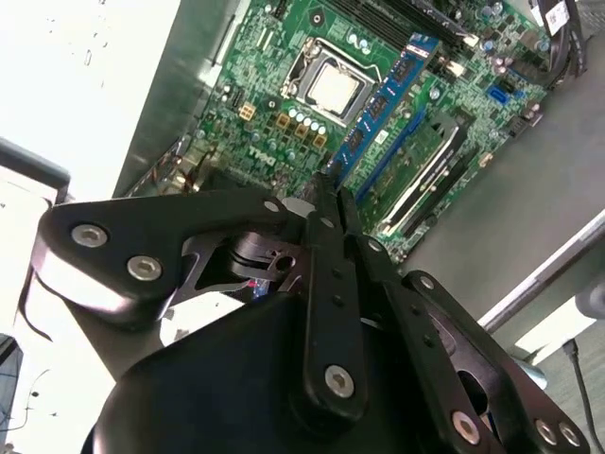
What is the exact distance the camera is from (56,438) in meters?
1.83

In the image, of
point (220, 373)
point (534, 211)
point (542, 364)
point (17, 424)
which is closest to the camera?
point (220, 373)

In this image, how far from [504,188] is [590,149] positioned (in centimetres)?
7.0

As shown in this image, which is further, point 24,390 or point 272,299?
point 24,390

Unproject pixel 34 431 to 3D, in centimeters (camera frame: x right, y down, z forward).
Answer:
(-130.9, 101.9, 181.7)

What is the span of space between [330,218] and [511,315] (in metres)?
0.17

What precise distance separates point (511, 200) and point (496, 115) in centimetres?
7.8

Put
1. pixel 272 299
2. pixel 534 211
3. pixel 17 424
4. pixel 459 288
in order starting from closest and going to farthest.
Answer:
pixel 272 299 → pixel 534 211 → pixel 459 288 → pixel 17 424

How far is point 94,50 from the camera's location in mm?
171

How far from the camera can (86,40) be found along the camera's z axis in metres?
0.17

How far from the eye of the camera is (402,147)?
316mm

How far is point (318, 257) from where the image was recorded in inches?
3.87

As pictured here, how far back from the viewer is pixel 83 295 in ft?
0.23

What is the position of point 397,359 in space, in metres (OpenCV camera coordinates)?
(0.022, 0.031, 0.085)

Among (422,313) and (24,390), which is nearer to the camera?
(422,313)

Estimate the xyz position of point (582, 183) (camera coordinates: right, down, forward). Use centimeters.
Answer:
(18.0, -2.6, 23.7)

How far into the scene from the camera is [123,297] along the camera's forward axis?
0.07 m

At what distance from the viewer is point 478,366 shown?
10.1cm

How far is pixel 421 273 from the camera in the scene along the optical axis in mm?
127

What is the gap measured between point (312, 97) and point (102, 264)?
0.890 feet

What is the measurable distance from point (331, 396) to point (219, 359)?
2.1cm

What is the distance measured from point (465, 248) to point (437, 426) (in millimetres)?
280

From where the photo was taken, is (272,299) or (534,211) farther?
(534,211)
